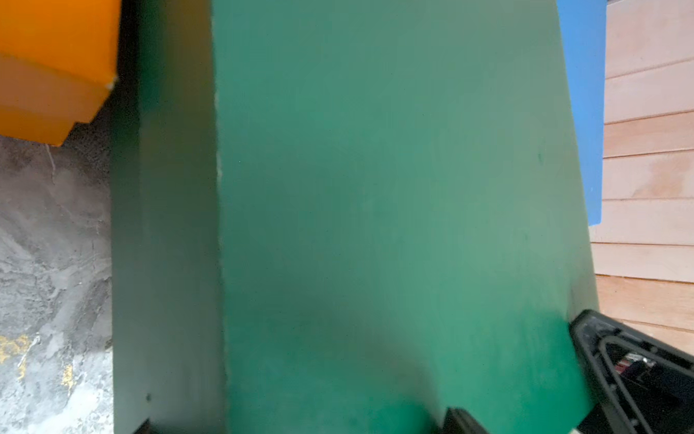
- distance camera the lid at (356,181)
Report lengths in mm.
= 80
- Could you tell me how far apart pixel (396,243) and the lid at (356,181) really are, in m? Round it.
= 0.02
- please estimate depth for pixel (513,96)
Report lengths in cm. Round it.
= 16
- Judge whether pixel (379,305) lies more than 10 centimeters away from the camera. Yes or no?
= No.
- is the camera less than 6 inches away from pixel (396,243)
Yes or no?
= Yes.
